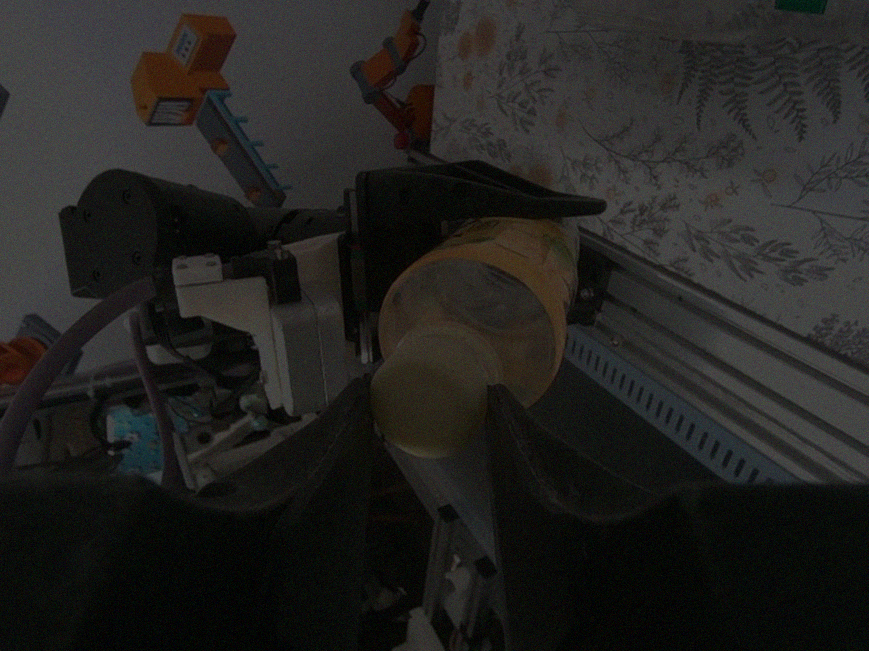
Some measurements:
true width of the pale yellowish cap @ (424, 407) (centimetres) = 3
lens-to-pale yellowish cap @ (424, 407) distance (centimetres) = 14
